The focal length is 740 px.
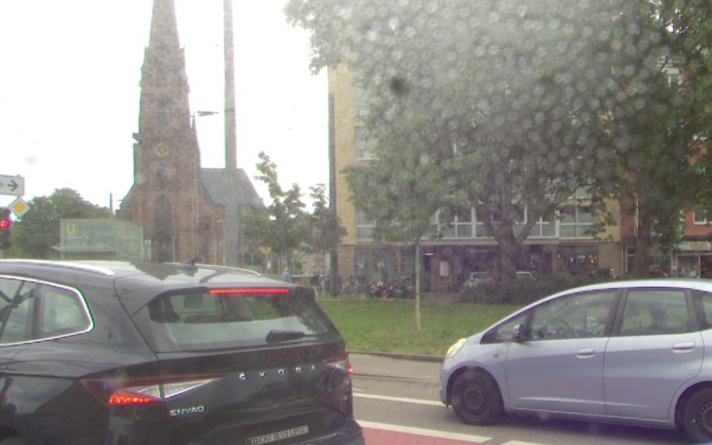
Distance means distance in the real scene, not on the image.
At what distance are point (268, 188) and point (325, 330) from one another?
1013 inches

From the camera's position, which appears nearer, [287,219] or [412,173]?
[412,173]

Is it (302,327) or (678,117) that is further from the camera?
(678,117)

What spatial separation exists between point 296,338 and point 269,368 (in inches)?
9.9

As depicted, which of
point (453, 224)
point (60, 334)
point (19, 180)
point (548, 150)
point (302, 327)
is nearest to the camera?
point (302, 327)

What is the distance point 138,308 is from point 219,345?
41cm

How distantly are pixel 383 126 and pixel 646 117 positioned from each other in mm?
14262

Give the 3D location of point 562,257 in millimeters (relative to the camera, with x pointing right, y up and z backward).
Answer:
(15700, -2503, -54368)

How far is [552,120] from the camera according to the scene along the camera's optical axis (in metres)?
25.8

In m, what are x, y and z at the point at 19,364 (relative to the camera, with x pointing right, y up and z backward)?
(-1.61, -0.68, -3.89)

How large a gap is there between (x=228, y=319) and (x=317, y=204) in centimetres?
3426

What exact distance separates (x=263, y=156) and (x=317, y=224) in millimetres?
9225

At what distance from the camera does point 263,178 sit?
29764mm

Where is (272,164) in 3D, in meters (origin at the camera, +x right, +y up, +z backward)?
(-3.10, 2.14, -29.65)

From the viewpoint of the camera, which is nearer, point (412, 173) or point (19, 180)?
point (412, 173)

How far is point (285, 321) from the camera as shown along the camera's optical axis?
4.66 m

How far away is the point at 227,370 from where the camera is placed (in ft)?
12.1

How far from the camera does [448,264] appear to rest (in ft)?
166

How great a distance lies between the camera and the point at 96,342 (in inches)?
149

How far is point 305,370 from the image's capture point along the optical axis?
408cm

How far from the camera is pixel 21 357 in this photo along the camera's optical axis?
13.0ft

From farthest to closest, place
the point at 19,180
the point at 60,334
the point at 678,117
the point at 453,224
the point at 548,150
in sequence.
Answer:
the point at 453,224 → the point at 548,150 → the point at 678,117 → the point at 19,180 → the point at 60,334

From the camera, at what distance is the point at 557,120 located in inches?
1091
